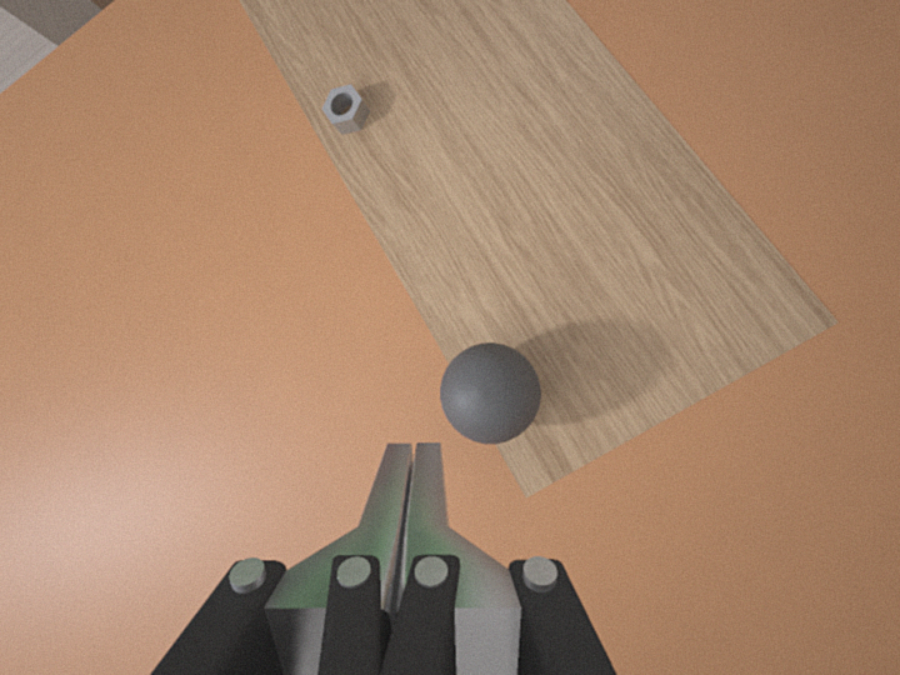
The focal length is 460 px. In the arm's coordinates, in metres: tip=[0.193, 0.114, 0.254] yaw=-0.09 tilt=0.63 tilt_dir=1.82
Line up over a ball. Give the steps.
Ball: at (490, 393)
Where the gripper would land if lowered straight down: (520, 431)
Gap right in the image ≈ -0.015 m
Gap up in the image ≈ 0.024 m
Image right, in the arm's axes = (cos(yaw), sin(yaw)) = (cos(-0.09), sin(-0.09)) = (0.996, -0.090)
Image up, in the arm's axes = (-sin(yaw), cos(yaw)) = (0.090, 0.996)
Move = gap right * image right + gap up * image up = -0.015 * (0.996, -0.090) + 0.024 * (0.090, 0.996) = (-0.013, 0.025) m
Goal = tip + move = (0.193, 0.114) + (-0.013, 0.025) = (0.180, 0.139) m
Distance to move = sqrt((-0.013)^2 + 0.025^2) = 0.028 m
Already lined up (within 0.02 m)? 0.028 >= 0.02, so no
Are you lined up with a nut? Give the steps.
Nut: at (340, 104)
Where the gripper would land if lowered straight down: (520, 431)
Gap right in the image ≈ -0.152 m
Gap up in the image ≈ 0.275 m
Image right, in the arm's axes = (cos(yaw), sin(yaw)) = (cos(-0.09), sin(-0.09)) = (0.996, -0.090)
Image up, in the arm's axes = (-sin(yaw), cos(yaw)) = (0.090, 0.996)
Move = gap right * image right + gap up * image up = -0.152 * (0.996, -0.090) + 0.275 * (0.090, 0.996) = (-0.127, 0.288) m
Goal = tip + move = (0.193, 0.114) + (-0.127, 0.288) = (0.066, 0.402) m
Distance to move = sqrt((-0.127)^2 + 0.288^2) = 0.315 m
Lined up (within 0.02 m)? 0.315 >= 0.02, so no
